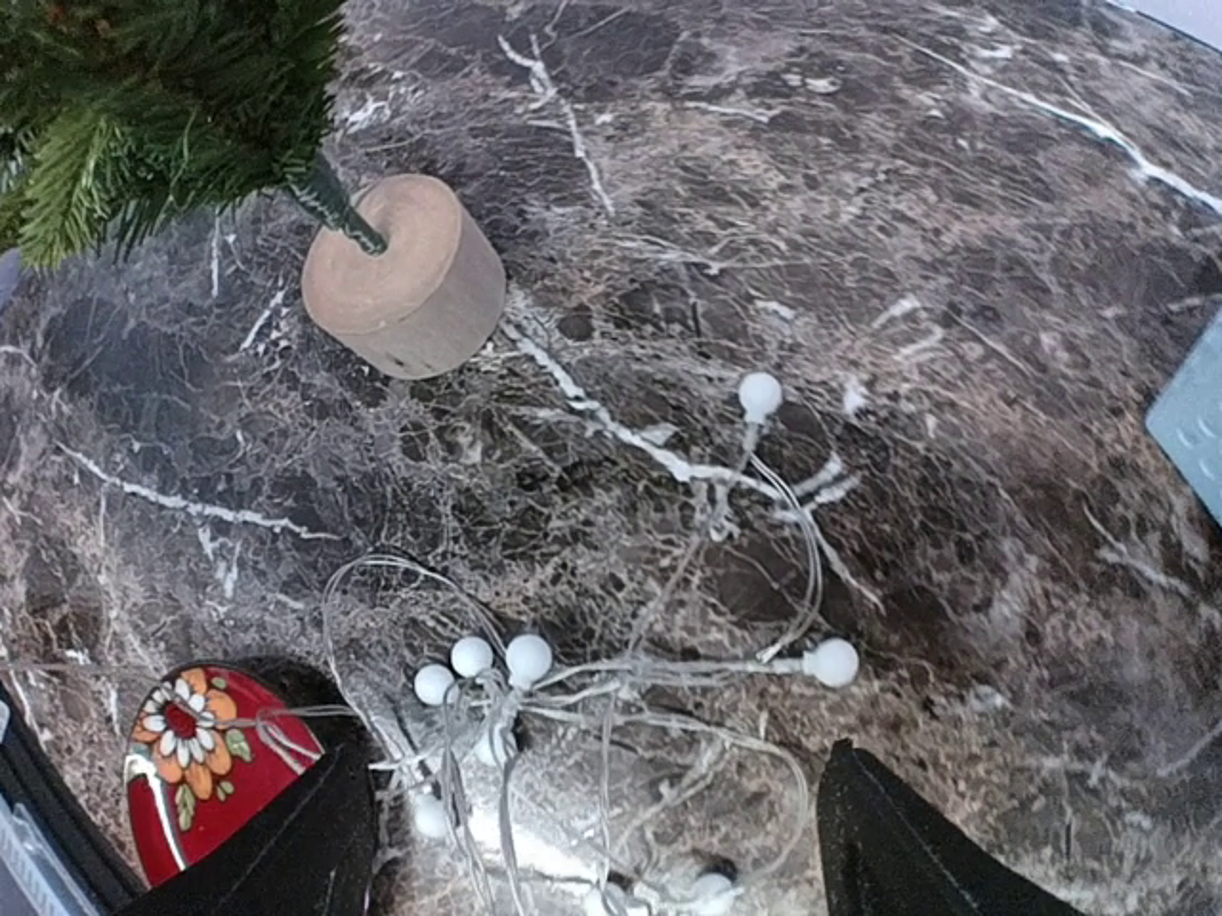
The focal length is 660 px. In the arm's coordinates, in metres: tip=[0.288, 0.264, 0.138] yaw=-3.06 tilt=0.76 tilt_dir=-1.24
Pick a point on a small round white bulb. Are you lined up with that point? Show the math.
Small round white bulb: pixel (472, 653)
Spot straight below the gripper: (684, 711)
Gap right in the picture ≈ -0.080 m
Gap up in the picture ≈ 0.021 m
Picture right, in the arm's axes = (cos(yaw), sin(yaw)) = (cos(-3.06), sin(-3.06)) = (-0.997, -0.082)
Picture up, in the arm's axes = (-sin(yaw), cos(yaw)) = (0.082, -0.997)
Move = gap right × picture right + gap up × picture up = -0.080 × (-0.997, -0.082) + 0.021 × (0.082, -0.997) = (0.081, -0.014) m
New position = tip + move = (0.288, 0.264) + (0.081, -0.014) = (0.369, 0.250) m
Length of the move = √(0.081² + (-0.014)²) = 0.082 m
Lined up (within 0.02 m)? 0.082 ≥ 0.02, so no
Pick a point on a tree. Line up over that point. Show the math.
Tree: pixel (149, 109)
Spot straight below the gripper: (684, 711)
Gap right in the picture ≈ -0.096 m
Gap up in the picture ≈ 0.136 m
Picture right, in the arm's axes = (cos(yaw), sin(yaw)) = (cos(-3.06), sin(-3.06)) = (-0.997, -0.082)
Picture up, in the arm's axes = (-sin(yaw), cos(yaw)) = (0.082, -0.997)
Move = gap right × picture right + gap up × picture up = -0.096 × (-0.997, -0.082) + 0.136 × (0.082, -0.997) = (0.107, -0.128) m
New position = tip + move = (0.288, 0.264) + (0.107, -0.128) = (0.395, 0.136) m
Length of the move = √(0.107² + (-0.128)²) = 0.167 m
Already lined up (within 0.02 m)? 0.167 ≥ 0.02, so no
